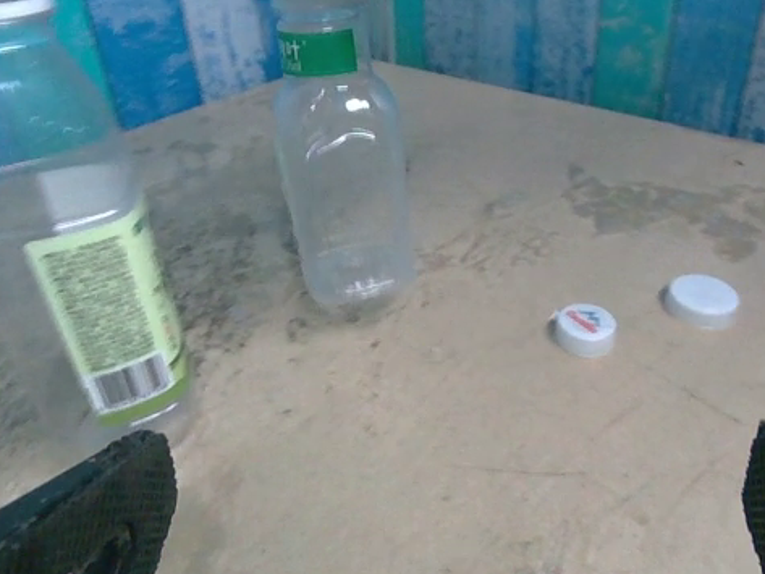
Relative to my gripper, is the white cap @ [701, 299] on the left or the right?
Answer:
right
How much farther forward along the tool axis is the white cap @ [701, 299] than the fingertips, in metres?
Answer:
0.241 m
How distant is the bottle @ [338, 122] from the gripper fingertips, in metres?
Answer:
0.214 m
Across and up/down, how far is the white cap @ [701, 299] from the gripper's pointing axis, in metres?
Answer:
right: 0.141 m, then down: 0.122 m
